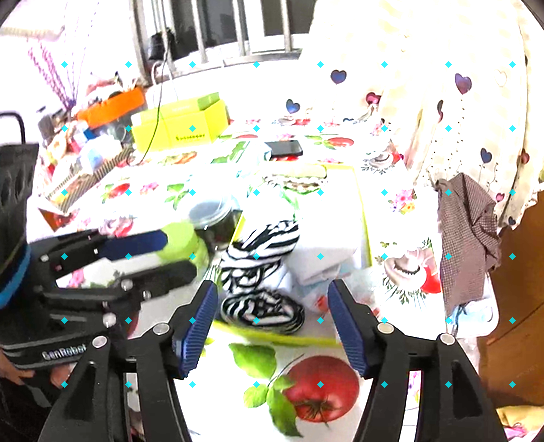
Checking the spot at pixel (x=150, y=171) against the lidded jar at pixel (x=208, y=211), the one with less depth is the lidded jar at pixel (x=208, y=211).
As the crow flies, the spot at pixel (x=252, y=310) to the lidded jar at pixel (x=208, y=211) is 13 centimetres.
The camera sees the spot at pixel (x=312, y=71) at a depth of 50 centimetres.
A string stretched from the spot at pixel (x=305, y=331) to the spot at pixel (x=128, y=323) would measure 15 centimetres.
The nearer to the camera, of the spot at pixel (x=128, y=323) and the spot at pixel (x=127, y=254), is the spot at pixel (x=128, y=323).
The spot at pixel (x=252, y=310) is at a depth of 19 centimetres.
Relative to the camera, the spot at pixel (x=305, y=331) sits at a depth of 18 centimetres.
